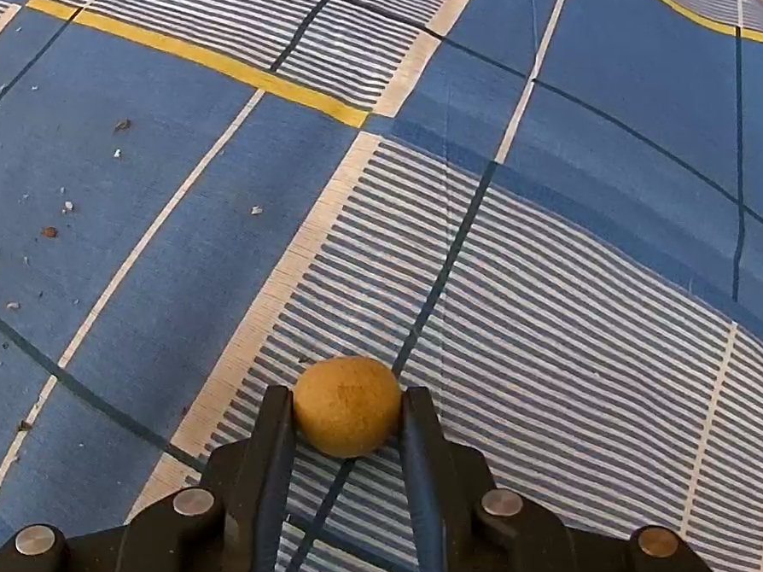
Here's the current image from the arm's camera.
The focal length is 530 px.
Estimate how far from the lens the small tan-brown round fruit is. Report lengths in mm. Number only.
110

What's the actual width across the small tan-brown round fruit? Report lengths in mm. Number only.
23

